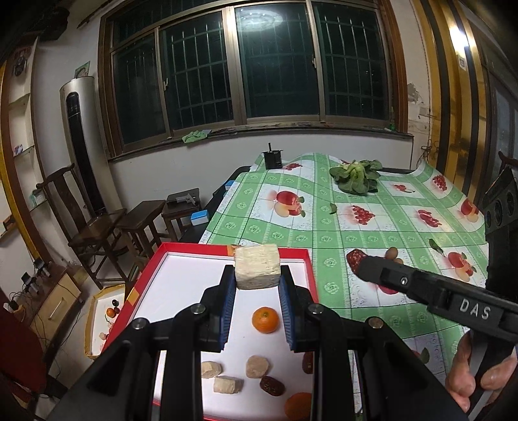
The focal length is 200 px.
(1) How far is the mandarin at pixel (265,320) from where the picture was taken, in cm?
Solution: 21.0
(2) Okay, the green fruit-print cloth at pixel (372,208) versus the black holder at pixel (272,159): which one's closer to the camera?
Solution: green fruit-print cloth
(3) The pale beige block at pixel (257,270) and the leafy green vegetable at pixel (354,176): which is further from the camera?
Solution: leafy green vegetable
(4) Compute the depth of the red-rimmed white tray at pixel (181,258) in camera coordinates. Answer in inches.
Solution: 13.3
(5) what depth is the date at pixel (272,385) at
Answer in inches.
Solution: 5.9
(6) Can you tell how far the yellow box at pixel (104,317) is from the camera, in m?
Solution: 0.501
